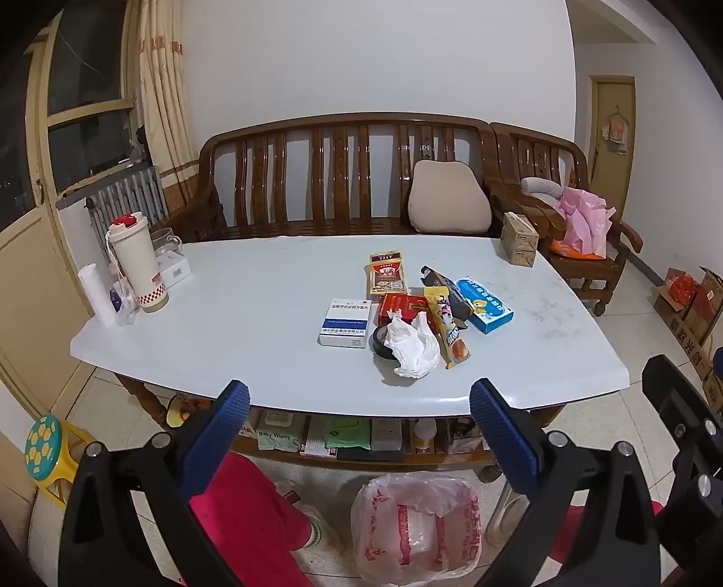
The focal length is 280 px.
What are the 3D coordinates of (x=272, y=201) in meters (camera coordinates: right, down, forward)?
(-0.500, -0.590, 1.465)

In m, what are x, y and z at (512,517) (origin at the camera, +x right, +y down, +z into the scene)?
(0.373, 0.523, 0.446)

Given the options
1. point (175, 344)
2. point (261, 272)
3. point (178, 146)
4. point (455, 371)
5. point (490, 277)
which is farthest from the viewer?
point (178, 146)

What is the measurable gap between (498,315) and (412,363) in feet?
0.57

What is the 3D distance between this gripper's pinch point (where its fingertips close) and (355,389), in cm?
19.4

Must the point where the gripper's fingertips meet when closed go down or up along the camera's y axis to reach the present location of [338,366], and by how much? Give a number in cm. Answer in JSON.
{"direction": "down", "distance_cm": 4.4}

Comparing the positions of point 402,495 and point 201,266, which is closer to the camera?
point 402,495

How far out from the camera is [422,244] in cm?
61.7

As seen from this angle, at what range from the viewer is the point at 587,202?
0.87 meters

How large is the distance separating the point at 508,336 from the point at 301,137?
1.47m

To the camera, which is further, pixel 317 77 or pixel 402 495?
pixel 317 77

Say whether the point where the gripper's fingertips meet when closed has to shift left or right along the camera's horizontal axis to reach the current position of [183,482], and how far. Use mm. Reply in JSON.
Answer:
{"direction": "left", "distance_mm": 47}

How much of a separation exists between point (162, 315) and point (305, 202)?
122.7 centimetres

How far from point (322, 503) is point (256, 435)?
0.907 feet

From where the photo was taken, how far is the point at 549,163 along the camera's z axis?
4.000 ft

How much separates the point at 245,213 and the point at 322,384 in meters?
1.46

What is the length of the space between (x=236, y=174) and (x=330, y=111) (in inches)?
25.54

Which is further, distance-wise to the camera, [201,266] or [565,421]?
[565,421]

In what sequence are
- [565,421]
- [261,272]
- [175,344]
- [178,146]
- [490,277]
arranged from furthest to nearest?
1. [178,146]
2. [565,421]
3. [261,272]
4. [490,277]
5. [175,344]

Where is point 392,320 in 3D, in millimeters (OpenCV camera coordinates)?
(45, 24, 380)

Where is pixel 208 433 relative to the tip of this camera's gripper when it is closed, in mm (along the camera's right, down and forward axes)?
(-47, 6, -60)

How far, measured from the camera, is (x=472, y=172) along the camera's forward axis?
4.356 ft

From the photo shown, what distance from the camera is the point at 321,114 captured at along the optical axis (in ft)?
4.12

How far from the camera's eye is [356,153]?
52.37 inches

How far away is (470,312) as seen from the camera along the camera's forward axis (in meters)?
0.38

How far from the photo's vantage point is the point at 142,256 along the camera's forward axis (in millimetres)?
385

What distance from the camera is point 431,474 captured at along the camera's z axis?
0.46 m
